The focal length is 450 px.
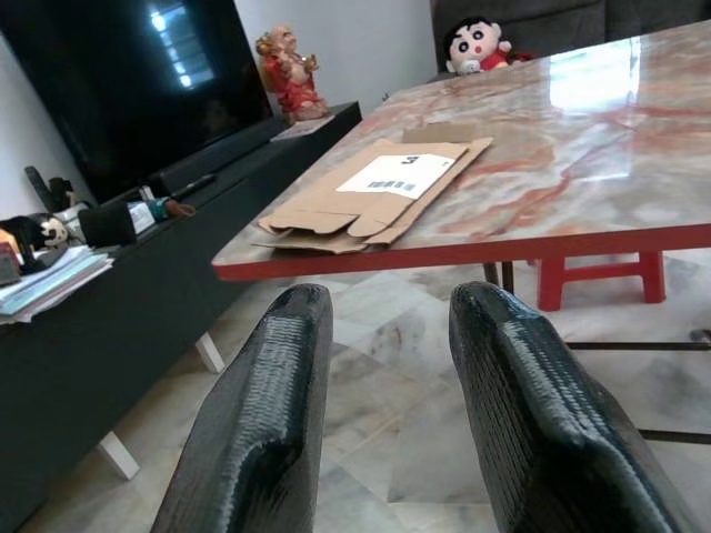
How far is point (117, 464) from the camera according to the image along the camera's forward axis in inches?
43.99

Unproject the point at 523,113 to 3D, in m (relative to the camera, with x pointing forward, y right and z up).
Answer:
(0.628, 0.231, 0.209)

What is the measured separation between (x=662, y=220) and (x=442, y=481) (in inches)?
32.10

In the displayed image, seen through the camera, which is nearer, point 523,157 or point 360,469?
point 523,157

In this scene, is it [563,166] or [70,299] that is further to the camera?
[70,299]

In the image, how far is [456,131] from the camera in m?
0.571

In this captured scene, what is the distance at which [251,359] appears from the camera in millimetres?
64

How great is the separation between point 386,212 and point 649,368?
100.2cm

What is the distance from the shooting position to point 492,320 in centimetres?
7.5

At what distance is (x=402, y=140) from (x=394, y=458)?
742 millimetres

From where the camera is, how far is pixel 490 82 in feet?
2.896

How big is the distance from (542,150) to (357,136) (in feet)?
1.194

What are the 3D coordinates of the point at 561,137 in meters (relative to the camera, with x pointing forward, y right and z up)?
(0.496, 0.225, 0.139)

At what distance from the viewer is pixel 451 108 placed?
2.569 feet

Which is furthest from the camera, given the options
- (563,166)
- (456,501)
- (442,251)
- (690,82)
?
(456,501)

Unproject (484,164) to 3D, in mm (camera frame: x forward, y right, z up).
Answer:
(475, 134, 104)

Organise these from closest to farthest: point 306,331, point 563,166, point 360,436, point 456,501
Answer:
1. point 306,331
2. point 563,166
3. point 456,501
4. point 360,436

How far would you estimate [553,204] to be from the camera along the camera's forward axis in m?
0.357

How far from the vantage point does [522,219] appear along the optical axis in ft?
1.146

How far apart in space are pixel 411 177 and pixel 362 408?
86.4cm

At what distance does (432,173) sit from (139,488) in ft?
3.737

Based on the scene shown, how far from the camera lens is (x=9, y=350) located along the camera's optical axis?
84.0 cm

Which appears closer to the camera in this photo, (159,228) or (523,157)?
(523,157)
